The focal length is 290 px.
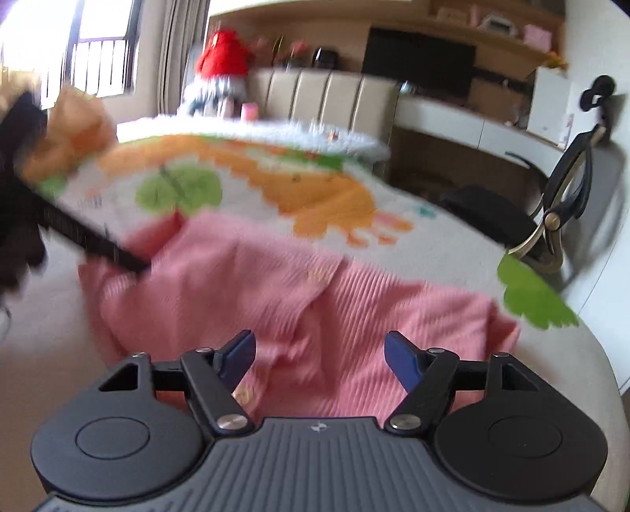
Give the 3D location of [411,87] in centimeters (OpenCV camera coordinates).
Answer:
(52.0, -101.1, 135.5)

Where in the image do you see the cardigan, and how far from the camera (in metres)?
(307,292), 0.199 metres

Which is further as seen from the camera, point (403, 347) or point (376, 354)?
point (376, 354)

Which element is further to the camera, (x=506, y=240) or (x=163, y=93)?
(x=163, y=93)

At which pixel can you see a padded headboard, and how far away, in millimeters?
(327, 95), 1334 millimeters

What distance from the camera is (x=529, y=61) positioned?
1086 mm

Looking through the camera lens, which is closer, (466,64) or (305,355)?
(305,355)

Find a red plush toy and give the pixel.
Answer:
[225,59]

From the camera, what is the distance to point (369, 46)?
1.423 m

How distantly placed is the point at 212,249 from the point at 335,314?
4.09 inches

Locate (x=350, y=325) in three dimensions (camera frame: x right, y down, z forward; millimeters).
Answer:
(21, 37, 189)

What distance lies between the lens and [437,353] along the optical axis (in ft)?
0.300

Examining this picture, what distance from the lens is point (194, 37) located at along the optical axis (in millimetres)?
1897

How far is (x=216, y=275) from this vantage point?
20.0 cm

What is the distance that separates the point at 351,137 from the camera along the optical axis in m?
1.244

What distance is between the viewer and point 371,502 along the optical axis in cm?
3.5

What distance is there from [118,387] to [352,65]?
82.51 inches

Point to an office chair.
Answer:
(567, 205)

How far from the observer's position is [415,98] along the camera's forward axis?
1228 mm

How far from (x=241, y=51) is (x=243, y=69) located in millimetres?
158

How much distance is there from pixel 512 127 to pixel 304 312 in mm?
1485
